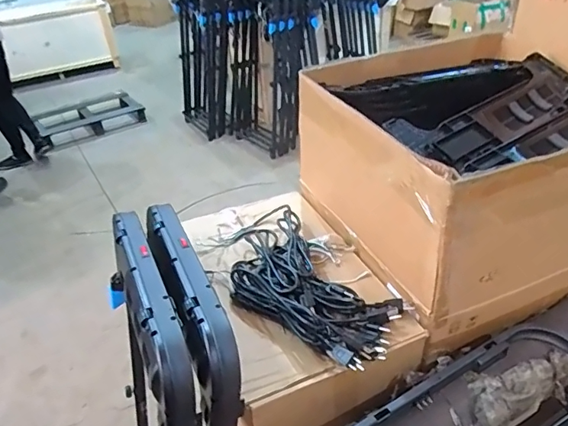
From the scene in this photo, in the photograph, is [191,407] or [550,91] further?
[550,91]

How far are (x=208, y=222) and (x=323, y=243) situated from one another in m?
0.286

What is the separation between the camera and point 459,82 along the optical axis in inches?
41.01

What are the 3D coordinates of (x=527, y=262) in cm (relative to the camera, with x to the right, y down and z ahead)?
(41.4, 8.5, 81.1)

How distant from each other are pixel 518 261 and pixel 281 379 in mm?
442

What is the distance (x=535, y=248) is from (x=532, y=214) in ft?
0.240

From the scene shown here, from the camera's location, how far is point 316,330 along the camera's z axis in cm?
76.7

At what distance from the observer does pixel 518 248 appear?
786 millimetres

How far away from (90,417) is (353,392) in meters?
1.351

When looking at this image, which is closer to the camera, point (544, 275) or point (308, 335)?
point (308, 335)

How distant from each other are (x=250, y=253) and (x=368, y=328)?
1.100ft

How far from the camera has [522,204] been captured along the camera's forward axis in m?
0.738

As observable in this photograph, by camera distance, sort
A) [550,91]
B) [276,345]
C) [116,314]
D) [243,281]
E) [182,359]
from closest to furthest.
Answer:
[182,359]
[276,345]
[243,281]
[550,91]
[116,314]

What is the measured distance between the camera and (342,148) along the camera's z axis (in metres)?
0.994

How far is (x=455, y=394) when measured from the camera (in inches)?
29.75

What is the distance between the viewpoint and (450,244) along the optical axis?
716mm

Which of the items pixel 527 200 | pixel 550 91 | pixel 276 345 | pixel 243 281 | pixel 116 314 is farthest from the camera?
pixel 116 314

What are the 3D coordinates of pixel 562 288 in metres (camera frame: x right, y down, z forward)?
(0.537, 0.148, 0.913)

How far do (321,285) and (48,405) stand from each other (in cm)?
142.0

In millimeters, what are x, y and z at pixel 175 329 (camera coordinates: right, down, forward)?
(-154, 166, 672)

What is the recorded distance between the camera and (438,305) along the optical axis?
775mm

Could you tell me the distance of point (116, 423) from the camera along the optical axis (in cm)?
172.7
